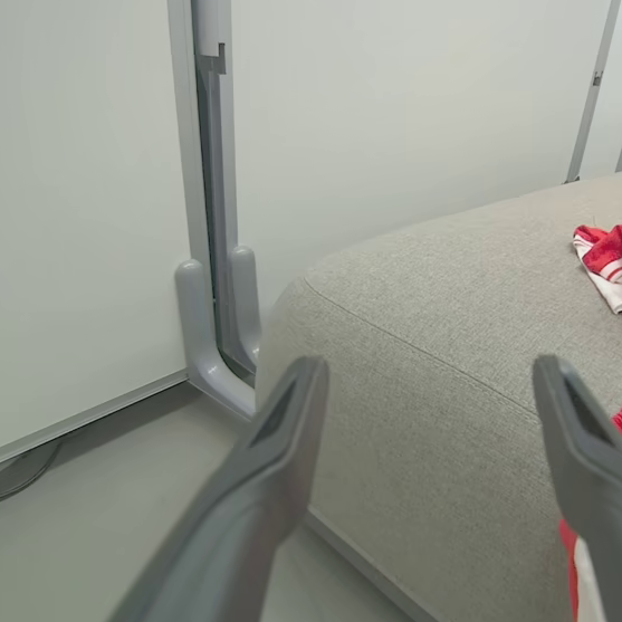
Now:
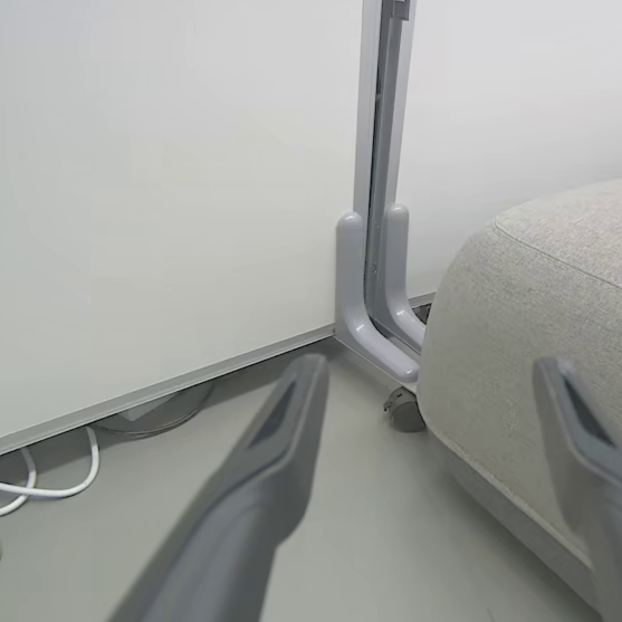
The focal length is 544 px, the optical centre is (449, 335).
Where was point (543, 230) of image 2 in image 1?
[341, 283]
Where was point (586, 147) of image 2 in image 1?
[438, 176]
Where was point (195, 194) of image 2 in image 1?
[8, 261]
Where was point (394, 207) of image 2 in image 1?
[237, 249]
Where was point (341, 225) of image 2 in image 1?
[179, 273]
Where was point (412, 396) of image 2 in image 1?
hidden
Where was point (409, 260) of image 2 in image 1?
[260, 299]
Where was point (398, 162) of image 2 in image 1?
[234, 208]
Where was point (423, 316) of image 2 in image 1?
hidden
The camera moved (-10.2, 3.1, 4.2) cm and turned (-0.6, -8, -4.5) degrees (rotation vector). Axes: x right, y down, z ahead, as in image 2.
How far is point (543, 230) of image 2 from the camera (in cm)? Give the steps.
In image 1: (341, 283)
Lens distortion: small
Corrected for the turn = (341, 283) rotated by (0.6, 8, 4.5) degrees = (423, 273)
Disparity in x = 423 − 543 = -120 px
Pixels from centre = 423 − 449 = -26 px
Depth = (focal length × move right − pixels from centre × move ahead) ÷ disparity = (544 × (-10.2) − (-26) × 4.2) ÷ (-120) = (-5548.8 − (-109.2)) ÷ (-120) = -5439.6 ÷ (-120) = 45.3 cm
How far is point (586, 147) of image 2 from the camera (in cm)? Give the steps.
In image 1: (438, 176)
Lens distortion: small
Corrected for the turn = (438, 176) rotated by (0.6, 8, 4.5) degrees = (527, 171)
Disparity in x = 527 − 586 = -59 px
Pixels from centre = 527 − 449 = 78 px
Depth = (focal length × move right − pixels from centre × move ahead) ÷ disparity = (544 × (-10.2) − 78 × 4.2) ÷ (-59) = (-5548.8 − 327.6) ÷ (-59) = -5876.4 ÷ (-59) = 99.6 cm
